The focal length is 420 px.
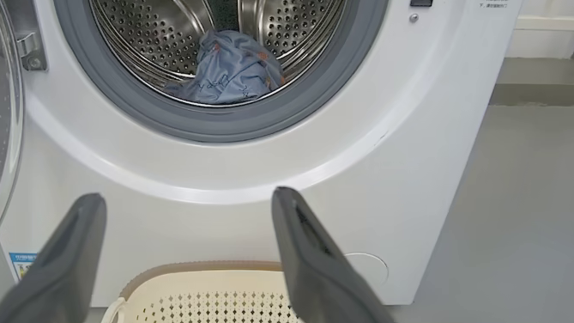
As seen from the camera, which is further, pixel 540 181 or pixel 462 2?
pixel 540 181

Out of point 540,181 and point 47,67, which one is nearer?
point 47,67

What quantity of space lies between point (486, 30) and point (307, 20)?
0.378 metres

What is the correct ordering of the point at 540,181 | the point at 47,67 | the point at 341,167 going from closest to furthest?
the point at 47,67, the point at 341,167, the point at 540,181

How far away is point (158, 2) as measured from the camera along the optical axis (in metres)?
0.683

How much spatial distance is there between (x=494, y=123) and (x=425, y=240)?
2.635 feet

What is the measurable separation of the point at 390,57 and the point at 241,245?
11.35 inches

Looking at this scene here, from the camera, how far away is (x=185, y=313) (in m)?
0.557

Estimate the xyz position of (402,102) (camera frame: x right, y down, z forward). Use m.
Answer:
(0.121, -0.064, 0.484)

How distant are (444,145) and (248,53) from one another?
26.4 cm

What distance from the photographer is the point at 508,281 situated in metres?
0.766

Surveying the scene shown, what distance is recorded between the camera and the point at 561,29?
4.888 feet

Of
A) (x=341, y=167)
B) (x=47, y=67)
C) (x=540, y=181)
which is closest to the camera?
(x=47, y=67)

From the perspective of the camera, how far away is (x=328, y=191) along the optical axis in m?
0.526

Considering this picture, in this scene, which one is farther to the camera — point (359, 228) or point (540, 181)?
point (540, 181)

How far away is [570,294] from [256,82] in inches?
23.81

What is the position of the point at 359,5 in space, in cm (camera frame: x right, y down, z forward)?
(7.0, -15.2, 42.1)

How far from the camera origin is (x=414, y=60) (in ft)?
1.522

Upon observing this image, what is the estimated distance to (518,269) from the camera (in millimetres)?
793

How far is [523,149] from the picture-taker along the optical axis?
45.69 inches

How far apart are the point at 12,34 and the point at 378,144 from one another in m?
0.383

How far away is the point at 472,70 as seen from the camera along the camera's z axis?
464mm

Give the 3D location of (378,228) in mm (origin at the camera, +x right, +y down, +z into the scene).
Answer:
(111, 85, 574)
